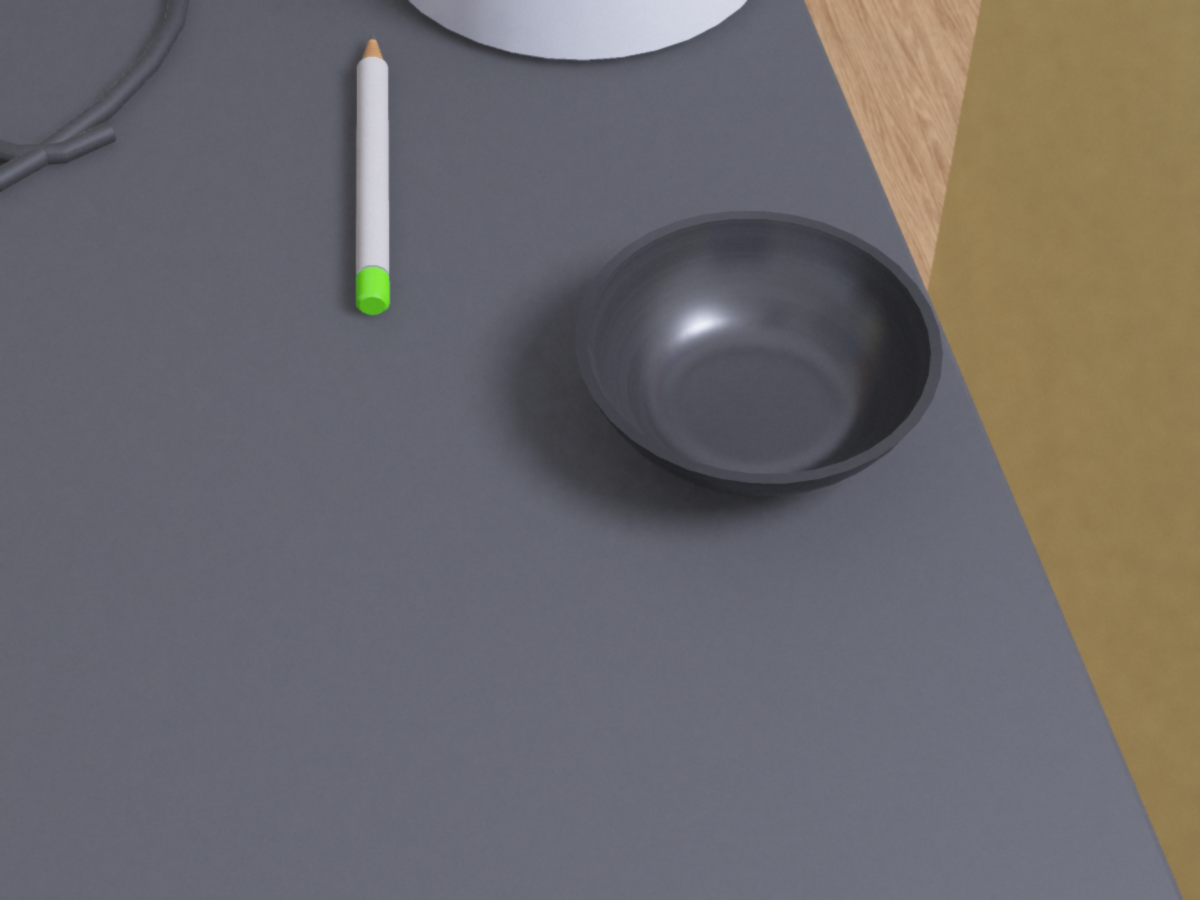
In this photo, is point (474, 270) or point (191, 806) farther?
point (474, 270)

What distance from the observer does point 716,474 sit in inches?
23.74

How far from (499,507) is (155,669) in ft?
0.32

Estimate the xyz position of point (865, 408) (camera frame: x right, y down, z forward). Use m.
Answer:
(0.069, -0.011, 0.646)

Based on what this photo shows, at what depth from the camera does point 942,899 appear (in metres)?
0.56

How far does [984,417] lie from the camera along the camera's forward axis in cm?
138.0

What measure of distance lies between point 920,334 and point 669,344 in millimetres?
67

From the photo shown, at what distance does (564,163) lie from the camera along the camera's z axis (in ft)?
2.34

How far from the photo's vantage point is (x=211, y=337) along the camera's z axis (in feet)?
2.19

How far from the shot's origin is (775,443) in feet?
2.11

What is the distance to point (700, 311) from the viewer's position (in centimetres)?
66.5

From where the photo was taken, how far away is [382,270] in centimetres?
67.3

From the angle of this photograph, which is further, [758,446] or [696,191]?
[696,191]

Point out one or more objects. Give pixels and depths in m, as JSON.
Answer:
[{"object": "bowl", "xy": [758, 351], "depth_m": 0.663}]

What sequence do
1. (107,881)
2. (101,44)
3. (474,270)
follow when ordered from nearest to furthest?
(107,881), (474,270), (101,44)

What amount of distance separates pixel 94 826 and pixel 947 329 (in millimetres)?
921

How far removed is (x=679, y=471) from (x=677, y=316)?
67 mm

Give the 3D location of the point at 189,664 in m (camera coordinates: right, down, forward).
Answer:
(-0.099, 0.051, 0.599)
